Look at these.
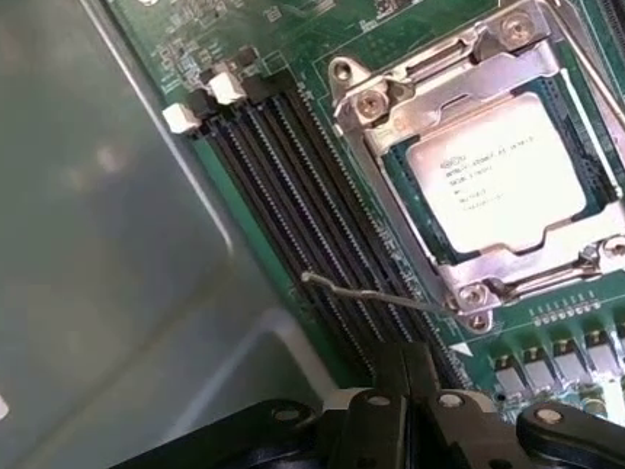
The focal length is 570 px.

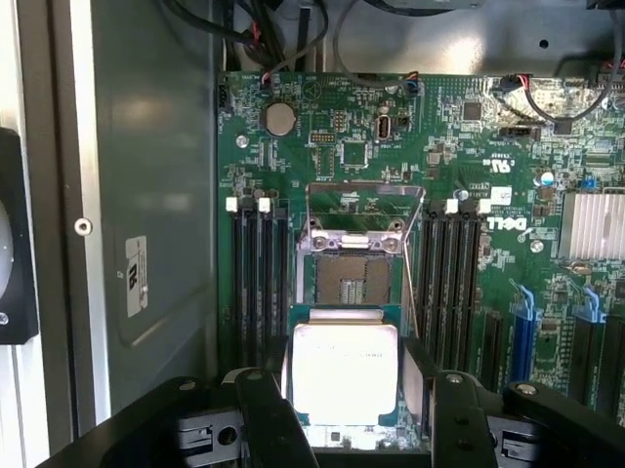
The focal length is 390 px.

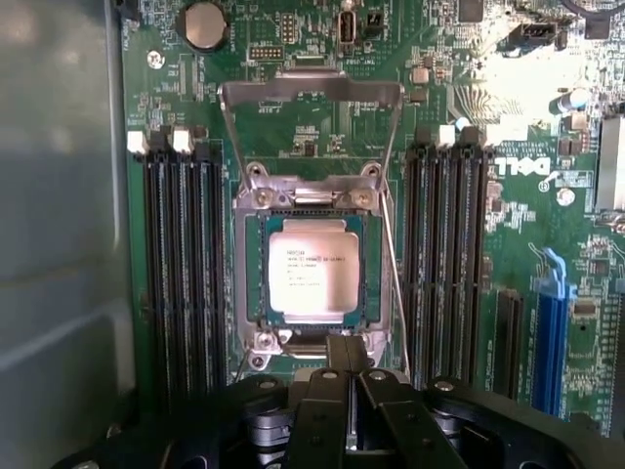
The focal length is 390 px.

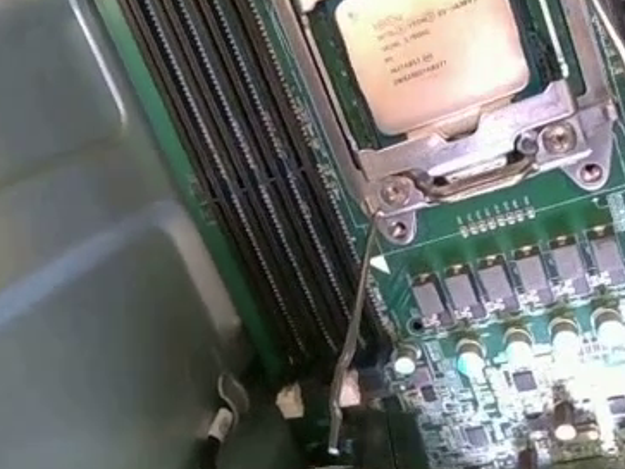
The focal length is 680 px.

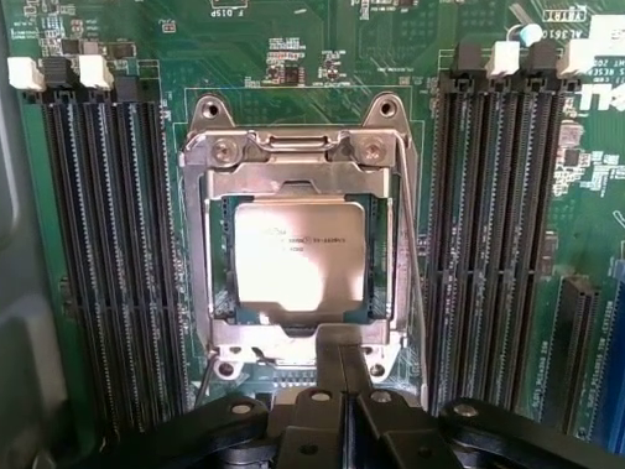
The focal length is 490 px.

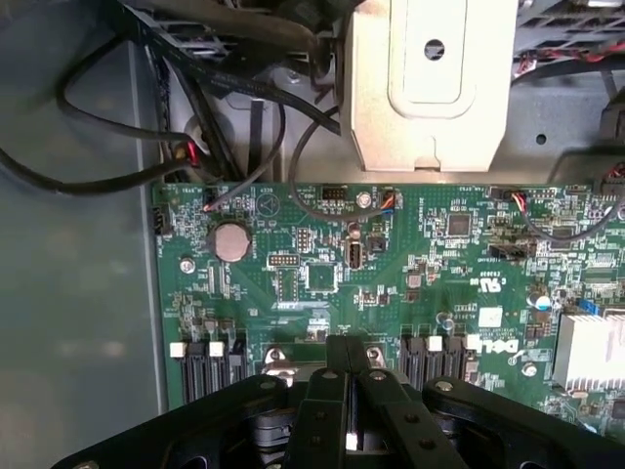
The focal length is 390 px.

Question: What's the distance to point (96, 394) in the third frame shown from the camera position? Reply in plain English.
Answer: It's about 0.170 meters away.

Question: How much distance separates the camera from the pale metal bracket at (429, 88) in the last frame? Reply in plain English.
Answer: That's 0.113 meters.

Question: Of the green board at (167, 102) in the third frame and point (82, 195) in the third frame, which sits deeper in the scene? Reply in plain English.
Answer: The green board at (167, 102) in the third frame.

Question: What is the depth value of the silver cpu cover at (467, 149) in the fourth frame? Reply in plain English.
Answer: The depth is 0.180 meters.

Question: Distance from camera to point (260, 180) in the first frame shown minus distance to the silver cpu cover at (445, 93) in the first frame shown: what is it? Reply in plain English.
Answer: The gap is 0.040 meters.

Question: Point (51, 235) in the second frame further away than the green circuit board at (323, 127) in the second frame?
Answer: no

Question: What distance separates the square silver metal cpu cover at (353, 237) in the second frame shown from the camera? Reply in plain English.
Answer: I'd say 0.246 meters.

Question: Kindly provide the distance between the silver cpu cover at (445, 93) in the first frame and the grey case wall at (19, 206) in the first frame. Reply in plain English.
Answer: Straight line: 0.114 meters.

